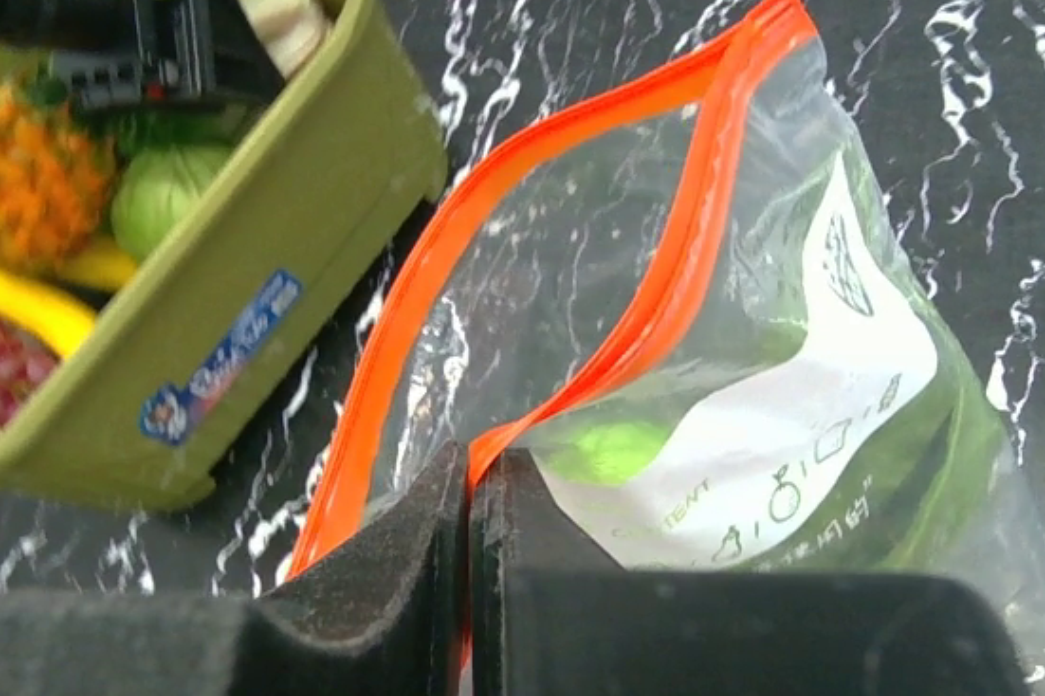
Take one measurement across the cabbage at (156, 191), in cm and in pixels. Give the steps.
True size ≈ 7.5 cm
Endpoints: (118, 243), (192, 144)
Size in pixels = √((192 − 118)² + (243 − 144)²) = 124 px
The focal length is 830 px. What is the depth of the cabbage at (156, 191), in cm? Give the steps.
Distance from the camera = focal length × true size ÷ size in pixels = 830 × 7.5 ÷ 124 = 50.2 cm
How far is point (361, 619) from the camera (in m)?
0.073
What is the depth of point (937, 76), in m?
0.479
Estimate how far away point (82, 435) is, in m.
0.419
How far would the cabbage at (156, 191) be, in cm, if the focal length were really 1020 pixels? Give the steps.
Distance from the camera = focal length × true size ÷ size in pixels = 1020 × 7.5 ÷ 124 = 61.7 cm
